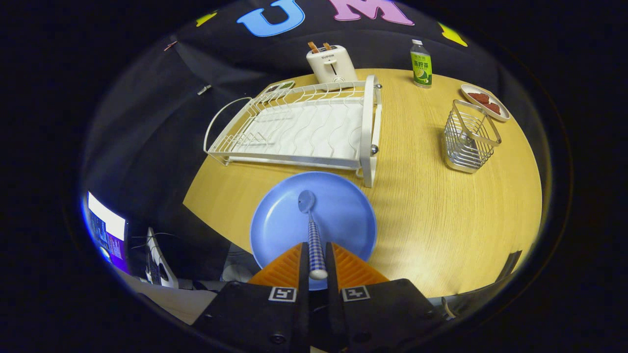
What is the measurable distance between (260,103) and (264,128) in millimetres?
244

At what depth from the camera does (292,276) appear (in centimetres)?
8.5

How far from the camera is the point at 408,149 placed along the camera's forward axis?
252mm

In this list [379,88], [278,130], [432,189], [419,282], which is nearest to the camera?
[419,282]

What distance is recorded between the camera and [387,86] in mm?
373

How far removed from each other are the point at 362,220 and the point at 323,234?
0.062 metres

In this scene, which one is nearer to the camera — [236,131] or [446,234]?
[446,234]

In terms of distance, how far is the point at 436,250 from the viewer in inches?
6.13

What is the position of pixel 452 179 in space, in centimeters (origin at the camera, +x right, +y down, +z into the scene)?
(21.9, -0.7, 19.5)

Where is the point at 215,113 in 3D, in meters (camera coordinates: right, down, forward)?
(-0.601, -0.464, 0.718)

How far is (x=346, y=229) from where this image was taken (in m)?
0.212

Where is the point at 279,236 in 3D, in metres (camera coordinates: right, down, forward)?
(-0.062, 0.099, 0.241)

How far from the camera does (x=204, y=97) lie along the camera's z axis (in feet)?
2.020

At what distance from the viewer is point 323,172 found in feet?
0.803

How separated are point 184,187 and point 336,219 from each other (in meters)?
0.918

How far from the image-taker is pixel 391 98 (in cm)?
33.7

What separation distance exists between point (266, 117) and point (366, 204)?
0.418 metres

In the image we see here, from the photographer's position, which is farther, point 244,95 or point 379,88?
point 244,95

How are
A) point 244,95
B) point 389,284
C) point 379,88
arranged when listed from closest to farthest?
point 389,284 → point 379,88 → point 244,95

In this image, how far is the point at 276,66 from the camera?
0.590m

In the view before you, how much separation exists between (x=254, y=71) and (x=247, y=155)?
74.7 centimetres

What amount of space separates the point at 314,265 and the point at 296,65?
86.6 centimetres
